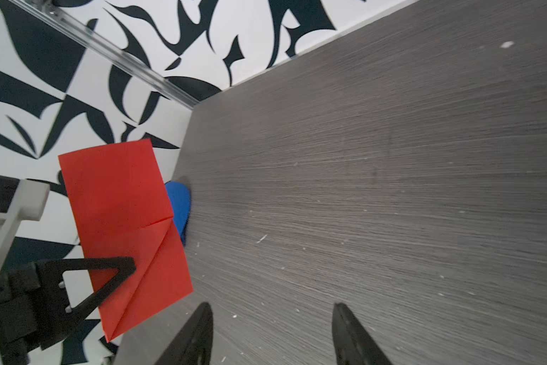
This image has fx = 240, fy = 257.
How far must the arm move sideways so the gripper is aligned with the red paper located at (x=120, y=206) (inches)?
Lining my fingers up with the red paper located at (x=120, y=206) takes a sideways move of 6.8 inches left.

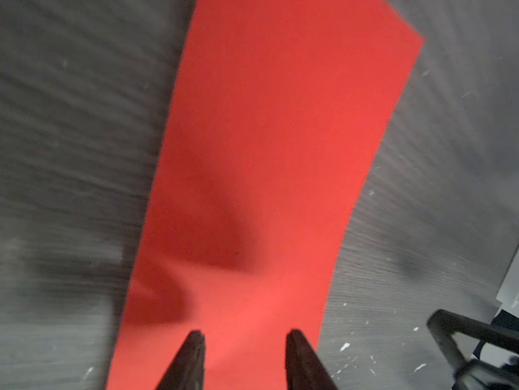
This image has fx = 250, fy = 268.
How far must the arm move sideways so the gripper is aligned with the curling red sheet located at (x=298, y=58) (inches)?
Lining my fingers up with the curling red sheet located at (x=298, y=58) takes a sideways move of 0.9 inches right.

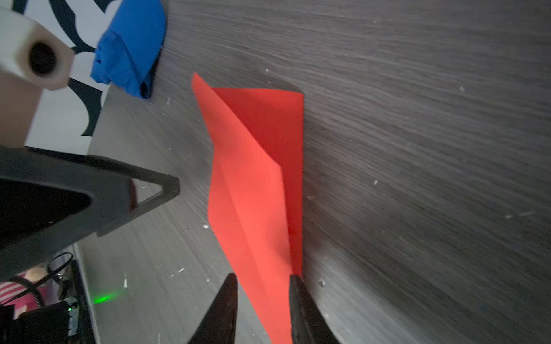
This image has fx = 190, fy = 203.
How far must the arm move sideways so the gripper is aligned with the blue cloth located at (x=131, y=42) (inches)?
Lining my fingers up with the blue cloth located at (x=131, y=42) takes a sideways move of 7.6 inches left.

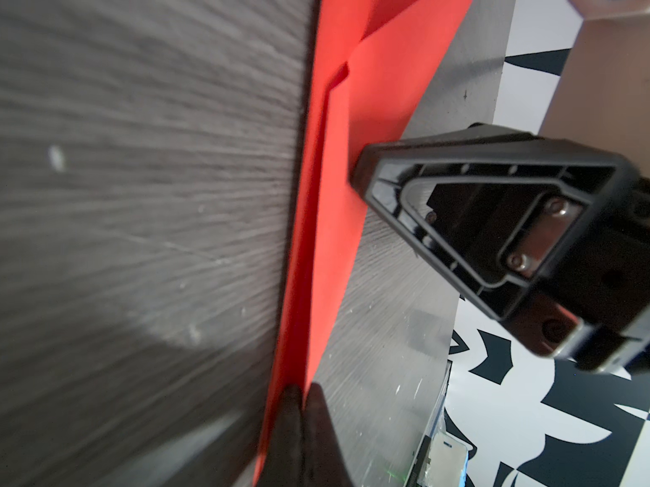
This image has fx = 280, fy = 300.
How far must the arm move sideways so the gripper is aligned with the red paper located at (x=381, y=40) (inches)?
Lining my fingers up with the red paper located at (x=381, y=40) takes a sideways move of 1.1 inches right.

